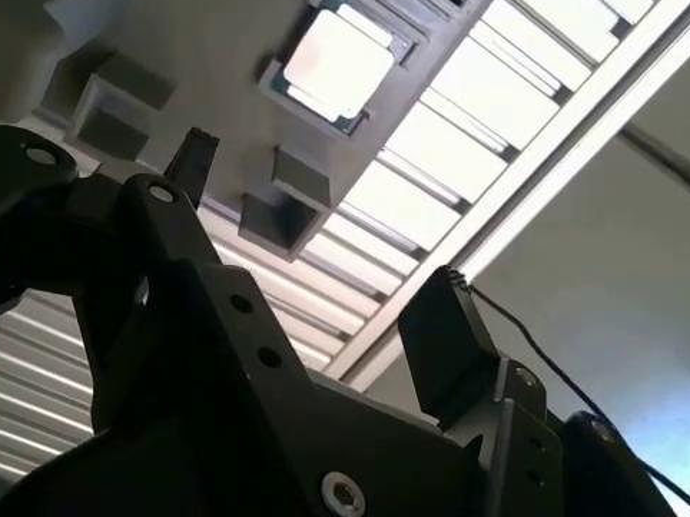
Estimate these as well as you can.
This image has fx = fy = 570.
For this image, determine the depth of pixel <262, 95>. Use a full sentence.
In camera coordinates, pixel <262, 95> has a depth of 28.4 centimeters.
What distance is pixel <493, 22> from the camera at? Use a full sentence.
Pixel <493, 22> lies at roughly 28.1 centimeters from the camera.
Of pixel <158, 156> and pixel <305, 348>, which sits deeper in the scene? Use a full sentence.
When pixel <158, 156> and pixel <305, 348> are compared by camera distance, the farther is pixel <305, 348>.
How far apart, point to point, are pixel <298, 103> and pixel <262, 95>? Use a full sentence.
The estimated distance from pixel <262, 95> to pixel <298, 103> is 2.1 centimeters.
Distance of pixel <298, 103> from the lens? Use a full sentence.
Looking through the camera, pixel <298, 103> is about 27.7 centimeters away.
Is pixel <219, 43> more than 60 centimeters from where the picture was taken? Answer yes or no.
no
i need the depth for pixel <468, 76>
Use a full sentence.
The distance between the lens and pixel <468, 76> is 29.5 centimeters.
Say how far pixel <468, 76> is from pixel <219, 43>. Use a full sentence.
The direct distance between pixel <468, 76> and pixel <219, 43> works out to 12.8 centimeters.
